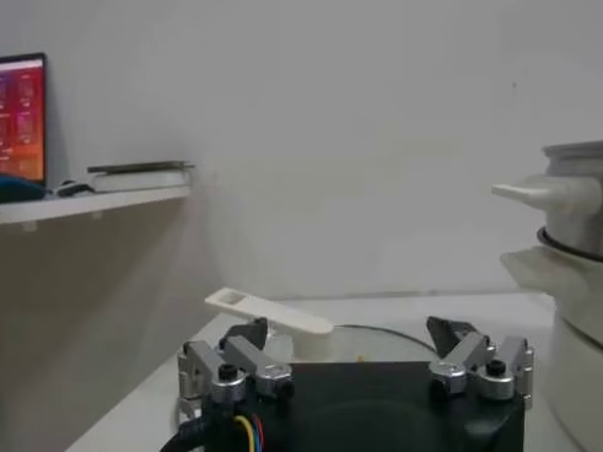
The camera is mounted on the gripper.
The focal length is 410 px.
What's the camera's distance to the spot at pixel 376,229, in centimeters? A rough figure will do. The depth is 67 cm.
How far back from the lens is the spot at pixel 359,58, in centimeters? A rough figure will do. Roughly 64 cm from the viewpoint.
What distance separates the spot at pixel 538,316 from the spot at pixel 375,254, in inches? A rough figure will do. About 10 in, straight-line.
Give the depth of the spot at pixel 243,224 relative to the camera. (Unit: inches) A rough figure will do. Its depth is about 28 in.
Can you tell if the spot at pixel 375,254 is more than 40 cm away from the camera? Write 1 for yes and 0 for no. 1
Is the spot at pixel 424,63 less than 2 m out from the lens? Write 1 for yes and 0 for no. 1
